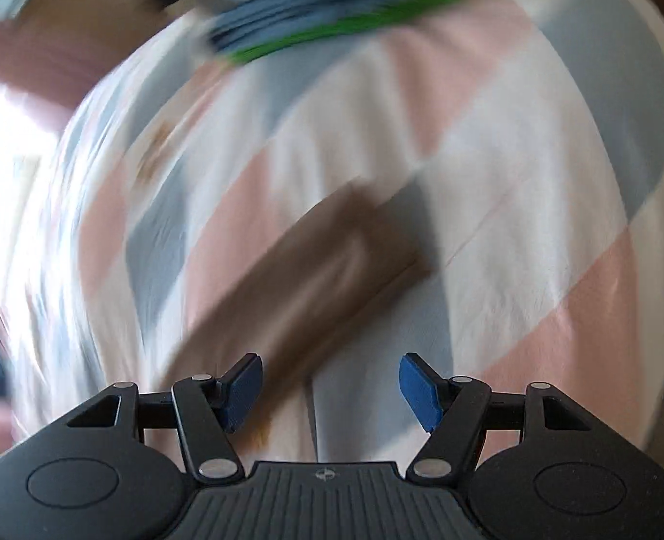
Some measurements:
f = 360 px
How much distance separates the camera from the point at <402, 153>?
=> About 0.235 m.
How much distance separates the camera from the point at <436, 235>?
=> About 0.210 m.
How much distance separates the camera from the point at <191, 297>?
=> About 0.337 m.
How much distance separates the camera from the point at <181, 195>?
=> About 0.369 m.
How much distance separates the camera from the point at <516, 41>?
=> About 0.197 m.
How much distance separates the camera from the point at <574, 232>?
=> About 0.167 m.
